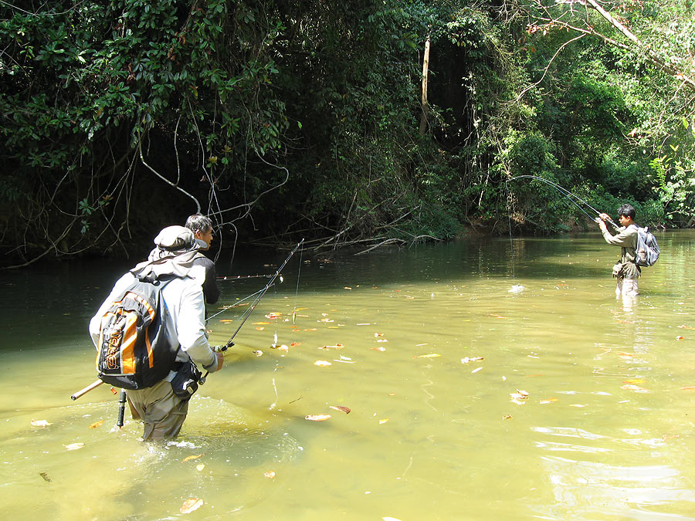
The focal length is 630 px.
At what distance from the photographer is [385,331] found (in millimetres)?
7543

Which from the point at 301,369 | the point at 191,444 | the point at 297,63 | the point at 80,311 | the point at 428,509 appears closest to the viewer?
the point at 428,509

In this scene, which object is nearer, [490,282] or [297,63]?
[490,282]

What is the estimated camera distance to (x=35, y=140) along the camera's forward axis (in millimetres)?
10906

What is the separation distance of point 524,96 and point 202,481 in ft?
81.7

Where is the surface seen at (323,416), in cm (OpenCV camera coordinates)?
(-17, 115, 469)

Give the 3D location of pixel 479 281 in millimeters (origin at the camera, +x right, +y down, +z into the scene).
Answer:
(2515, 396, 12039)

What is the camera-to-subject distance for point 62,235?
1258 cm

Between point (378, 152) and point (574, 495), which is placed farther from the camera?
point (378, 152)

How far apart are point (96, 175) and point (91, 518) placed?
10335 mm

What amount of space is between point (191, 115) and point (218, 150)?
3.61 meters

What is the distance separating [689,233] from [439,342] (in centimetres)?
2703

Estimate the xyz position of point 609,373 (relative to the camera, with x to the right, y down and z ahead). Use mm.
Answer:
(2323, 1006, 5617)

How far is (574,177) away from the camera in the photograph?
32031 mm

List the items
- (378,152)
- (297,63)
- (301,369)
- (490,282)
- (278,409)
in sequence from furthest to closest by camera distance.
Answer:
(378,152), (297,63), (490,282), (301,369), (278,409)

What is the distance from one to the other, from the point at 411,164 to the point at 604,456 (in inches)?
788

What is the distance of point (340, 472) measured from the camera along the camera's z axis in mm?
3744

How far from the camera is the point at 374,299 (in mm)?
9922

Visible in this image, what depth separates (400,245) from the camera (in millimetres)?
20359

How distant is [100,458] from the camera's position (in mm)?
3896

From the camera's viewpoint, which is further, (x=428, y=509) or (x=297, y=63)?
(x=297, y=63)

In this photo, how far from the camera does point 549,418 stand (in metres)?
4.53

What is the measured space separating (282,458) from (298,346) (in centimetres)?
291
